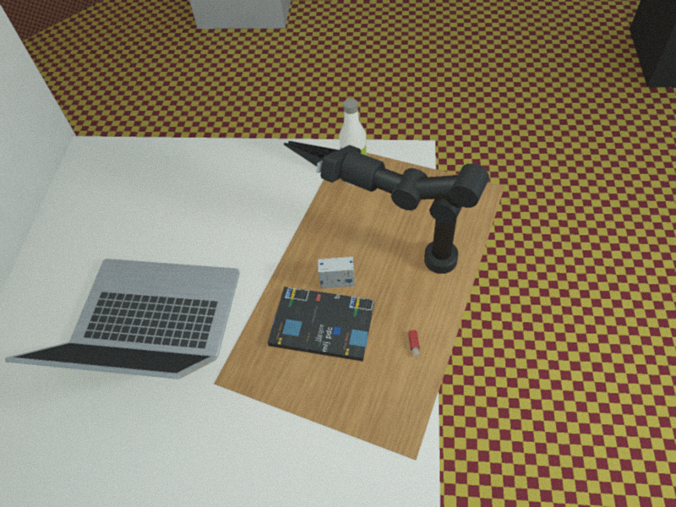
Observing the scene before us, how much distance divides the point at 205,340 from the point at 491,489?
0.98 meters

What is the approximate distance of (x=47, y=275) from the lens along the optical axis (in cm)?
137.0

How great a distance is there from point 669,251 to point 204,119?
1926mm

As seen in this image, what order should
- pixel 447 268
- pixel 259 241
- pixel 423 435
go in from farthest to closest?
1. pixel 259 241
2. pixel 447 268
3. pixel 423 435

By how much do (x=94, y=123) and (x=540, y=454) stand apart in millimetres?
2246

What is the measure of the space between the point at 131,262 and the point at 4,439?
1.411 feet

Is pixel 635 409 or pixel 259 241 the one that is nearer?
pixel 259 241

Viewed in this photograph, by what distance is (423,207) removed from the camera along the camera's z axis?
1.41m

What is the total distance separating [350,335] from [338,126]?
154.7 centimetres

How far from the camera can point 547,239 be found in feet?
7.18

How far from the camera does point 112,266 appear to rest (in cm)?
135.8

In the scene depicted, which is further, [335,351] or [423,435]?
[335,351]

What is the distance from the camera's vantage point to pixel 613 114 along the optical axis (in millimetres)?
2524

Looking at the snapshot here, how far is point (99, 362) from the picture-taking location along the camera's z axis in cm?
106.9

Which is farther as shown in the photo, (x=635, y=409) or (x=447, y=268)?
(x=635, y=409)

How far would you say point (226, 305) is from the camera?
50.43 inches

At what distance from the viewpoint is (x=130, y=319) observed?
1.27m

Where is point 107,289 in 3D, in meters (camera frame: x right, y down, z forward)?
(-0.504, 0.079, 1.324)

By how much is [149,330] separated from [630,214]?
1790 mm

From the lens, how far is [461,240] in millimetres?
1349

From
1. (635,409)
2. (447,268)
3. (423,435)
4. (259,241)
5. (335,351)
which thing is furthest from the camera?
(635,409)

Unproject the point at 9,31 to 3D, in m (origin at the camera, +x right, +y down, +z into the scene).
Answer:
(-0.735, -0.497, 1.353)

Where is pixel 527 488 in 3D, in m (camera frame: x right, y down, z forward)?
(0.537, 0.666, 1.710)
